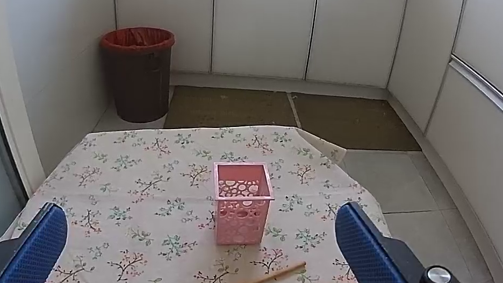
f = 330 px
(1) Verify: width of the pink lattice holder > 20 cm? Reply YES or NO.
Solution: NO
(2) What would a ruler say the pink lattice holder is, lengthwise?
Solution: approx. 12.0 cm
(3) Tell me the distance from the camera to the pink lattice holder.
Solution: approx. 49.2 cm
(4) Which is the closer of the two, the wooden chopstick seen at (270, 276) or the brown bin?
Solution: the wooden chopstick
